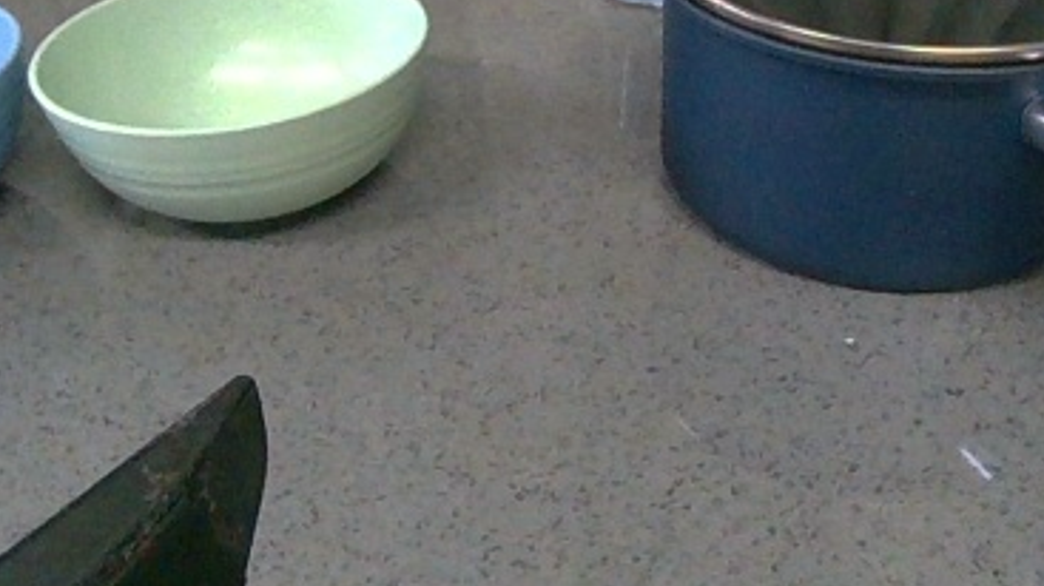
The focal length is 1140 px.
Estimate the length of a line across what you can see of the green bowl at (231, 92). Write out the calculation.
Actual span ≈ 12.6 cm
Opposite edges: (32, 92), (416, 92)
Span in pixels = 416 - 32 = 384 px
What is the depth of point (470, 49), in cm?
52.6
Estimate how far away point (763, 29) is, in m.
0.335
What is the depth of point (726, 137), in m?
0.368
